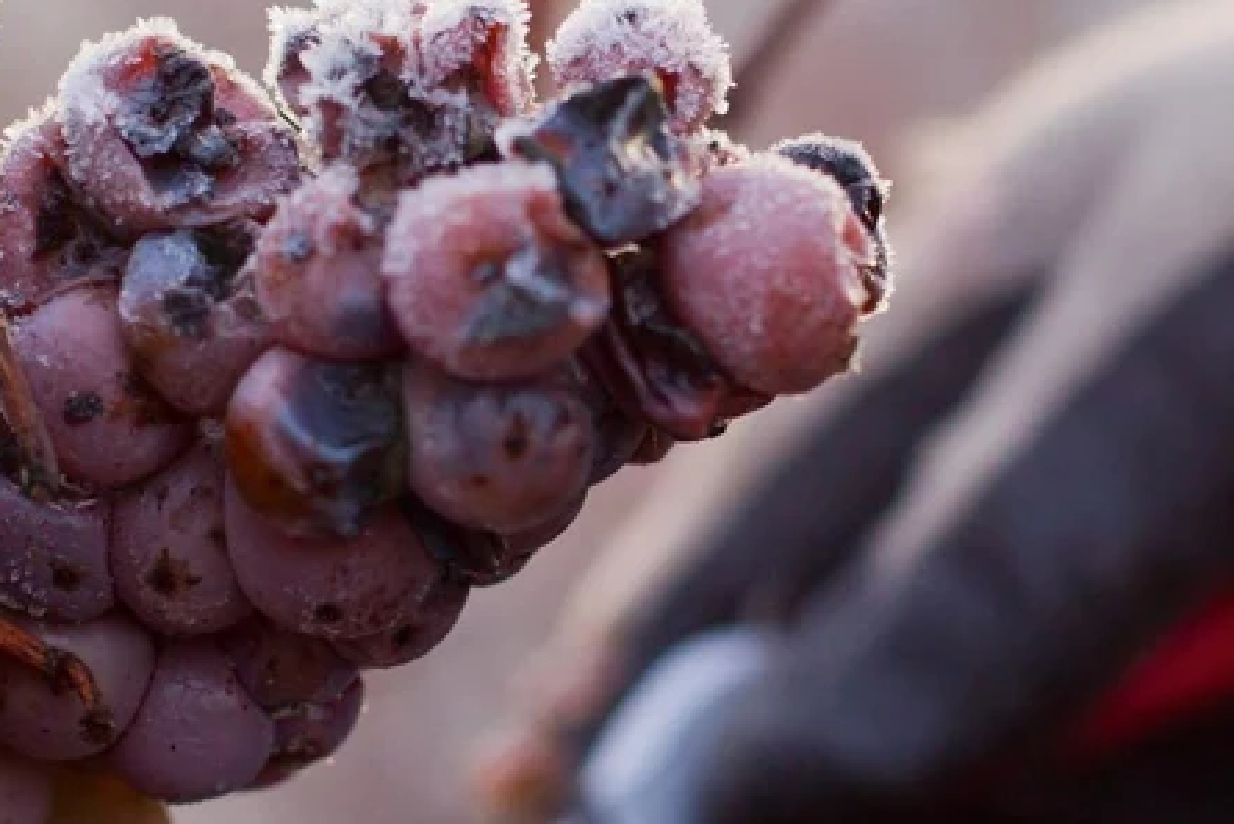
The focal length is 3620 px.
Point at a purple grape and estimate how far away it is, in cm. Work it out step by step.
Position in the image: (170, 134)
Endpoints: (65, 84), (292, 187)
Size in pixels = sqrt((292 - 65)^2 + (187 - 84)^2) = 249 px
Physical size: about 1.5 cm
Distance from the camera = focal length * physical size / size in pixels = 3620 * 1.5 / 249 = 21.8 cm
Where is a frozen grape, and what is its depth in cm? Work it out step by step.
Position in the image: (403, 70)
Endpoints: (273, 81), (531, 56)
Size in pixels = sqrt((531 - 273)^2 + (81 - 56)^2) = 259 px
Physical size: about 1.5 cm
Distance from the camera = focal length * physical size / size in pixels = 3620 * 1.5 / 259 = 21.0 cm
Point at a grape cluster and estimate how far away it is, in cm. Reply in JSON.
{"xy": [303, 417], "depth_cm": 20.8}
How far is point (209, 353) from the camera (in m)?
0.22
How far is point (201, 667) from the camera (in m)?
0.23
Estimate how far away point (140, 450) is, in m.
0.22
